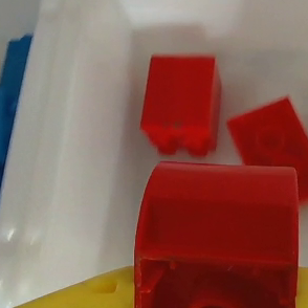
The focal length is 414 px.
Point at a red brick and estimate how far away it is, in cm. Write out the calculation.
Pixel: (216, 277)
Edge pixels: (134, 271), (296, 273)
Span in pixels = sqrt((296 - 134)^2 + (273 - 271)^2) = 162 px
Physical span: about 3.0 cm
Distance from the camera = focal length * physical span / span in pixels = 414 * 3.0 / 162 = 7.7 cm
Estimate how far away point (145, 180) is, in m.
0.213
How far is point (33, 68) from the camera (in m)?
0.154
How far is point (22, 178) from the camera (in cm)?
13.9
